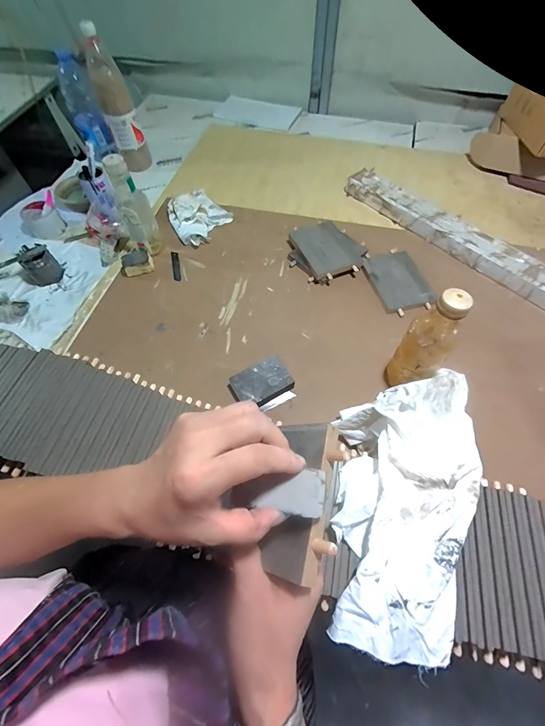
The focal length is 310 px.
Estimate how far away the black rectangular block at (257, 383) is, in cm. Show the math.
Edges: (236, 400), (288, 371)
Real size ≈ 10.8 cm
Size in pixels = √((288 − 236)² + (400 − 371)²) = 60 px
Distance = focal length × real size / size in pixels = 310 × 10.8 / 60 = 55.8 cm
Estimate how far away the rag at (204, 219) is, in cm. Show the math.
Edges: (181, 242), (222, 208)
Real size ≈ 13.6 cm
Size in pixels = √((222 − 181)² + (242 − 208)²) = 53 px
Distance = focal length × real size / size in pixels = 310 × 13.6 / 53 = 79.5 cm
